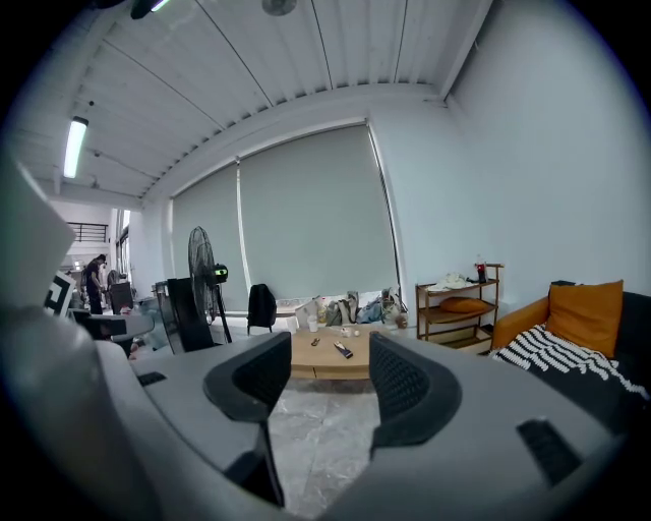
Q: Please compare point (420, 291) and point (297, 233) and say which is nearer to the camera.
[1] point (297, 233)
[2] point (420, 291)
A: 2
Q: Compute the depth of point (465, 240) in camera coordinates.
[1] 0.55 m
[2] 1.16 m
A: 2
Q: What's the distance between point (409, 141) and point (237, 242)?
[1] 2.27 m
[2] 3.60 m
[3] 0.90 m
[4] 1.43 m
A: 1
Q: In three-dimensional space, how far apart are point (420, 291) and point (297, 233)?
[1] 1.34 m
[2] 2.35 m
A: 1
